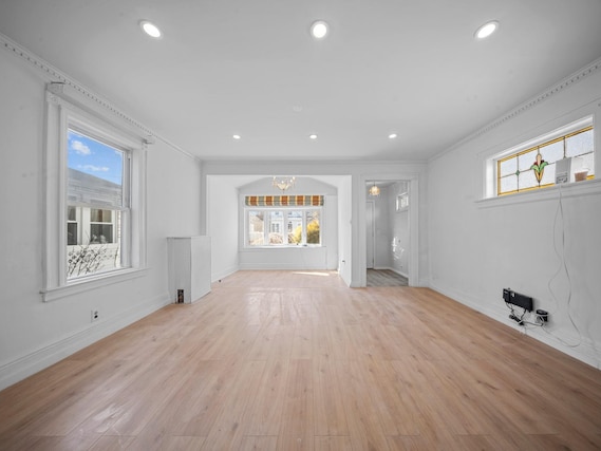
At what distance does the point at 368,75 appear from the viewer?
7.43 ft

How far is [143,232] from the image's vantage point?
3.46m

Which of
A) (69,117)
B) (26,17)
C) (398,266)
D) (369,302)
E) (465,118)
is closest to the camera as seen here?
(26,17)

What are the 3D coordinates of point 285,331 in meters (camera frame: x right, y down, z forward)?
(-0.16, 1.22, 2.88)

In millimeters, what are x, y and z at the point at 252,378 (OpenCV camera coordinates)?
(-365, 1199, 1968)

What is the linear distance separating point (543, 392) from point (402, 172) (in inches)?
162

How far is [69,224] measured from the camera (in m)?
2.60

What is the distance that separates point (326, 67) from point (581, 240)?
276cm

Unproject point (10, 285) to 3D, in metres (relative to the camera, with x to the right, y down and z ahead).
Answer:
(-2.18, 0.45, 1.97)

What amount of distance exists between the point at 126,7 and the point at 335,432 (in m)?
2.89

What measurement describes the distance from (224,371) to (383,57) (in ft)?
9.51

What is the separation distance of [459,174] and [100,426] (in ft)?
16.2

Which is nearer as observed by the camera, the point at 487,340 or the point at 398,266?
the point at 487,340

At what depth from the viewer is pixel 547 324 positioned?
2446 millimetres

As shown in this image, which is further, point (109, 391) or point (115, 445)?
point (109, 391)

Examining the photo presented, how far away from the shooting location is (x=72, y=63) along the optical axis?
2.22 m

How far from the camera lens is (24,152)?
2091 millimetres

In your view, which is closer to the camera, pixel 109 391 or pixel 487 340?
pixel 109 391

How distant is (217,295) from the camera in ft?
15.1

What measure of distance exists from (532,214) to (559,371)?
1.52 m

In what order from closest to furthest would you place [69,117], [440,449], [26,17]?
[440,449]
[26,17]
[69,117]

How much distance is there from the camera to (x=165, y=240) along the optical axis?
4007 millimetres

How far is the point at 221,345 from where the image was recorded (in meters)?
2.55
